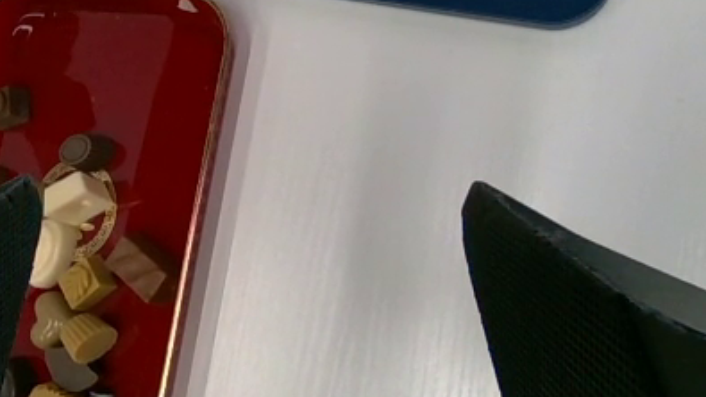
Which way is the red tray at (129, 67) from the fingertips, left or right, and how far? left by 7.0 centimeters
How far is the red tray at (129, 67) beyond where the jaws currently end, along the gripper axis? 18.0 centimeters
